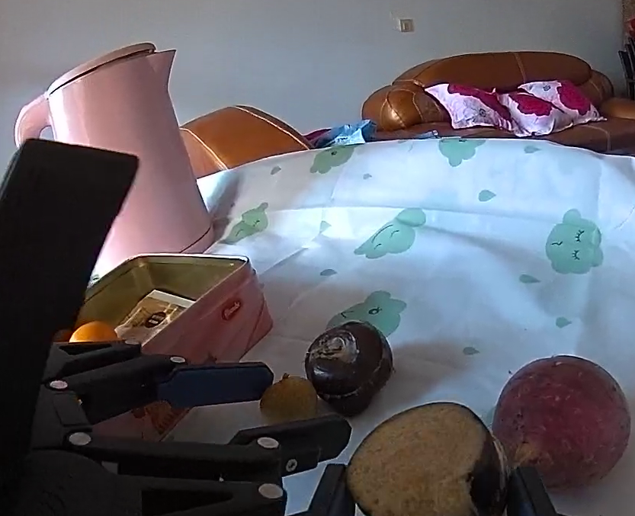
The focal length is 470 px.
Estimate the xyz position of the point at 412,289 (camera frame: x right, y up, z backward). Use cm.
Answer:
(6.2, -2.0, -30.3)

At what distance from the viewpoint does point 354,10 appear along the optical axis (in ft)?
8.51

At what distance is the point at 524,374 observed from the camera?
0.497ft

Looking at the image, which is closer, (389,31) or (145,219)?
(145,219)

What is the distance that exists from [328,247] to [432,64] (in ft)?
8.73

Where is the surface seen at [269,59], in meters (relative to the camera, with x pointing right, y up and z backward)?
(-0.322, 1.143, -2.521)

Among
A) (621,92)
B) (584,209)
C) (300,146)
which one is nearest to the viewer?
(584,209)

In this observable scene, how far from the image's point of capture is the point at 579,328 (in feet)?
0.73

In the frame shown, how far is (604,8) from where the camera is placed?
10.552ft

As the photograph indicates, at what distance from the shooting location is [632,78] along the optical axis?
3147 mm

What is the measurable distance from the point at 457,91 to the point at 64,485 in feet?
8.68

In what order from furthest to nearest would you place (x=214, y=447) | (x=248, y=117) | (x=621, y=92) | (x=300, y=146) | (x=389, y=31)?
(x=621, y=92), (x=389, y=31), (x=248, y=117), (x=300, y=146), (x=214, y=447)

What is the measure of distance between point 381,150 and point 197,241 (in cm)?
20.5

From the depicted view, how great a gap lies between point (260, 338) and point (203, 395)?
0.325 feet

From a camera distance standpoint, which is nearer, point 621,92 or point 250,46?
point 250,46

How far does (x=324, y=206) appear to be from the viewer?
1.461 feet

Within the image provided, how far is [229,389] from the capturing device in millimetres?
204

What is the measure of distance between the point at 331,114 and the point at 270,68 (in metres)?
0.47

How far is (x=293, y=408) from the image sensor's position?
20.2cm

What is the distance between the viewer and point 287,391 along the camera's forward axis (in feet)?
0.67

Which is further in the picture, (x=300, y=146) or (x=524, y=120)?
(x=524, y=120)

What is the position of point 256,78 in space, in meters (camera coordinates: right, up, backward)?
(-0.385, 1.028, -2.531)

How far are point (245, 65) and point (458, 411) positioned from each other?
8.773ft
